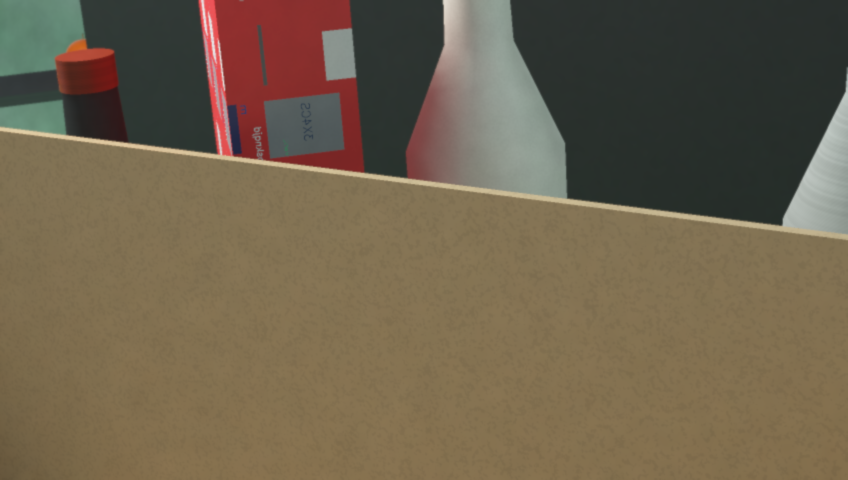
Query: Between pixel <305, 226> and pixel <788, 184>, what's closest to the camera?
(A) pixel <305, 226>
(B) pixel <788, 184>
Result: (A)
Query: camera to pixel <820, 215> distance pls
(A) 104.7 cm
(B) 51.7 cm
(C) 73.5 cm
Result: (B)
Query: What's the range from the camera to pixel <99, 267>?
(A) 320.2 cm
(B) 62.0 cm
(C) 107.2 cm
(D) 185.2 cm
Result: (B)
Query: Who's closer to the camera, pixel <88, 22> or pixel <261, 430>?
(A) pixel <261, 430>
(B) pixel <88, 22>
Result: (A)
